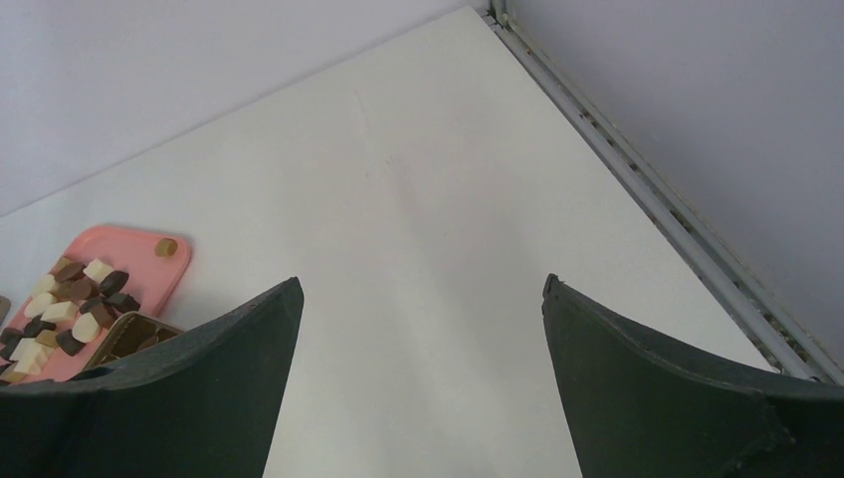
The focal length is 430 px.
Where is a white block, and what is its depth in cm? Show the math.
Pixel: (60, 313)
Edge pixels: (42, 315), (77, 308)
Size in the image = √((77 − 42)² + (315 − 308)²) = 36 px
Physical size ≈ 4.4 cm
Depth = focal length × physical size ÷ size in the image = 430 × 4.4 ÷ 36 = 52.6 cm
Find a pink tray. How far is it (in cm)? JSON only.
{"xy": [121, 246], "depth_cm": 58.3}
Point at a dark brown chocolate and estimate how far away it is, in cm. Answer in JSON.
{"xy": [115, 279], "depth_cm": 54.0}
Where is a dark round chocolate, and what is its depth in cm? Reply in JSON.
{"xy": [72, 271], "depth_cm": 56.4}
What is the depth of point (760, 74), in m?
0.32
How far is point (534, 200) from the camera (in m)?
0.46
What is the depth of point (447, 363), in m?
0.39
